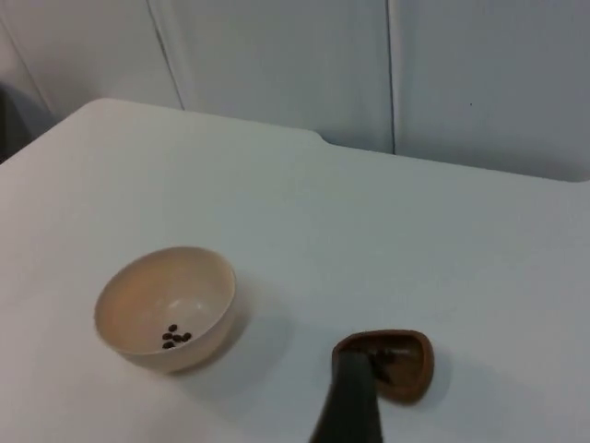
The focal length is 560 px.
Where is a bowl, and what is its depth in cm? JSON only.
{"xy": [167, 305], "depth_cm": 63.7}
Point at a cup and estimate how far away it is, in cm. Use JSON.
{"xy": [406, 365], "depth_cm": 53.9}
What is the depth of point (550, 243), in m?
0.643
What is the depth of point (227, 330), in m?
0.568
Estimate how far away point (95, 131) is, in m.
1.005
